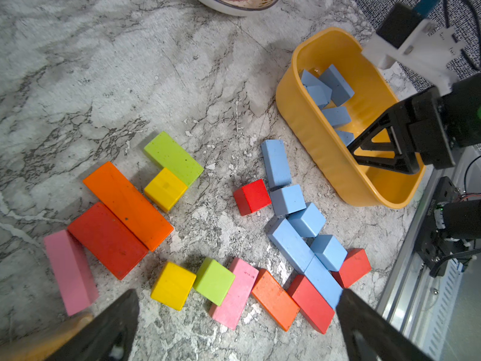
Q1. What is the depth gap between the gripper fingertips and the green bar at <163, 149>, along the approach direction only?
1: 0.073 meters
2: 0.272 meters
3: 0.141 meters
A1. 3

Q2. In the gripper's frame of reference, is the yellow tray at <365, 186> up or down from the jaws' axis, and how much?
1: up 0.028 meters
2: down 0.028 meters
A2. 2

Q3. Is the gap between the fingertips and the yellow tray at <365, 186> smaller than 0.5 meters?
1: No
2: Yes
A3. 2

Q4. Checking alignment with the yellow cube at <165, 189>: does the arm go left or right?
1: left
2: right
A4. 1

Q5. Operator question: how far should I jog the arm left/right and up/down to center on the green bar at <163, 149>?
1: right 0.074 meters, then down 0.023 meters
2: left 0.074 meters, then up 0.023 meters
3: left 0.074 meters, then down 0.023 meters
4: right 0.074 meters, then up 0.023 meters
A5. 2

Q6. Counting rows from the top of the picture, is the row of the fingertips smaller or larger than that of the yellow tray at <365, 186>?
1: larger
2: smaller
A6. 1

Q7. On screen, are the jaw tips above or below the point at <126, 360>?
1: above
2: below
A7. 1

